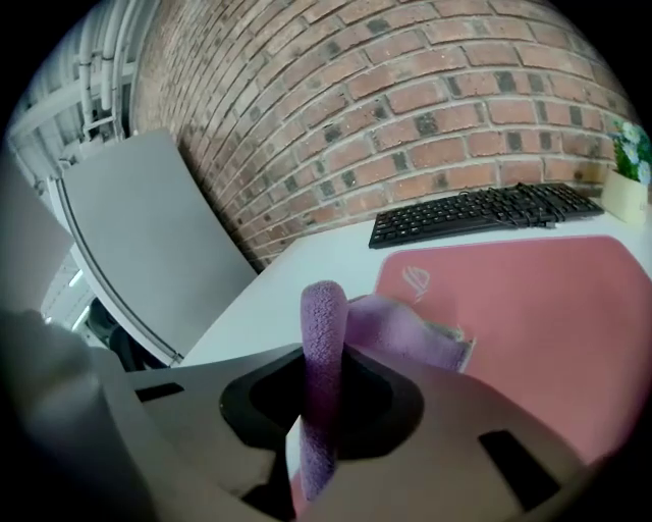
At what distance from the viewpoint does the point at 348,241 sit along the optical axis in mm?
332

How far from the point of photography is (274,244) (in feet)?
2.06

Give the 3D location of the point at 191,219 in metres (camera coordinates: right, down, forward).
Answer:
(-0.545, -0.188, 0.491)

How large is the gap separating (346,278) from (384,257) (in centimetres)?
6.7

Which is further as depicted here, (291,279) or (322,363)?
(291,279)

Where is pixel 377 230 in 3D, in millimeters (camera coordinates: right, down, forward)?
(95, -64, 269)

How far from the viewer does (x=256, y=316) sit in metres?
0.26

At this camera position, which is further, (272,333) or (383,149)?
(383,149)

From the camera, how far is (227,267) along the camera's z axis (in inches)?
24.20

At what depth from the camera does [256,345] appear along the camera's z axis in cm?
20.1

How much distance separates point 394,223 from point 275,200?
0.39 metres

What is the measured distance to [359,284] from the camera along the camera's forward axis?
20.6cm

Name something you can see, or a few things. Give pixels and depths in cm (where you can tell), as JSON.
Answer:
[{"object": "small potted plant", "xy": [630, 164]}, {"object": "black keyboard", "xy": [479, 212]}, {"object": "purple cloth", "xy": [327, 366], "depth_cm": 8.3}]

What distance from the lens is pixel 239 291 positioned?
0.65 m

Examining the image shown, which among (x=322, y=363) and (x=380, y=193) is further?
(x=380, y=193)

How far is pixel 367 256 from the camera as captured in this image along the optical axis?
0.828 ft

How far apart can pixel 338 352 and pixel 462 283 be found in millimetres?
143

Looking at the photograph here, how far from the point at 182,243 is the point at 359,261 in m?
0.65
